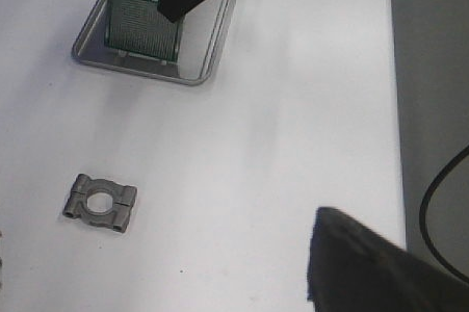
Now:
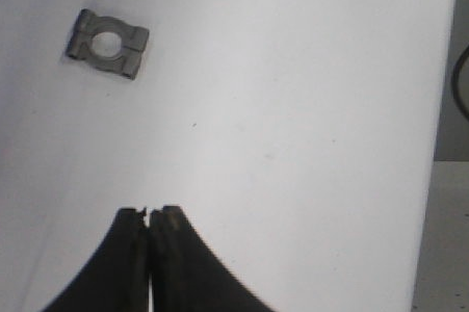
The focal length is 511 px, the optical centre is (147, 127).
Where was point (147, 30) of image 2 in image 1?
[135, 188]
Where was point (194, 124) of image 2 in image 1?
[182, 270]
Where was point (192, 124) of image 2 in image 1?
[180, 270]
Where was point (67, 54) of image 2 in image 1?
[64, 213]
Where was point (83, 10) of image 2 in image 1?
[80, 175]
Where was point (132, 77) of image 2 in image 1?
[122, 230]
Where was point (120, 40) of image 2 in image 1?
[111, 198]
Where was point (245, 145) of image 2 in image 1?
[231, 287]
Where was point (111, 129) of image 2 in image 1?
[104, 278]
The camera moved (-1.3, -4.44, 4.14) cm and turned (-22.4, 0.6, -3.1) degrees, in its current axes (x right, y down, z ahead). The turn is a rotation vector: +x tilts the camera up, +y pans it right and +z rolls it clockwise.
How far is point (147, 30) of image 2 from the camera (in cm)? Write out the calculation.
Same point in image 1: (135, 188)
Lens distortion: small
Corrected for the turn = (135, 188) rotated by (22.4, -0.6, 3.1) degrees = (131, -16)
Disparity in y = -16 - 30 = -46 px
Pixels from centre = -16 - 127 = -143 px
Depth = (focal length * move down - pixels from centre * move ahead) / disparity = (511 * (-4.44) - (-143) * 4.14) / (-46) = (-2268.84 - (-592.02)) / (-46) = -1676.82 / (-46) = 36.5 cm
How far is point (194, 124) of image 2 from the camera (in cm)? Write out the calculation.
Same point in image 1: (182, 270)
Lens distortion: small
Corrected for the turn = (182, 270) rotated by (22.4, -0.6, 3.1) degrees = (173, 68)
Disparity in y = 68 - 124 = -56 px
Pixels from centre = 68 - 127 = -59 px
Depth = (focal length * move down - pixels from centre * move ahead) / disparity = (511 * (-4.44) - (-59) * 4.14) / (-56) = (-2268.84 - (-244.26)) / (-56) = -2024.58 / (-56) = 36.2 cm
